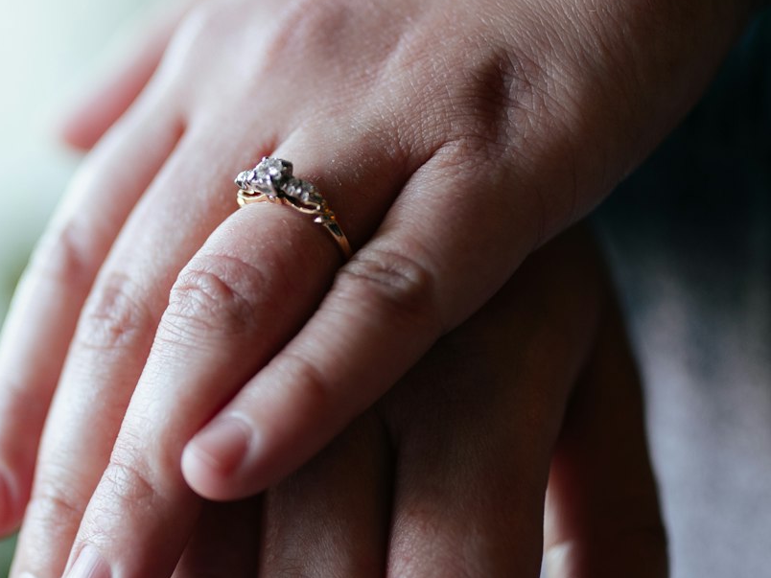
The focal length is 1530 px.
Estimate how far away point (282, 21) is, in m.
0.24
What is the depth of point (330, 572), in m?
0.20
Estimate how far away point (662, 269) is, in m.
0.27
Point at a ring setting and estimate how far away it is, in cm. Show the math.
Location: (290, 195)
Edges: (243, 170), (350, 246)
Size in the image = sqrt((350 - 243)**2 + (246 - 170)**2) = 131 px
Physical size ~ 1.8 cm
Distance from the camera = focal length * physical size / size in the image = 1530 * 1.8 / 131 = 21.0 cm
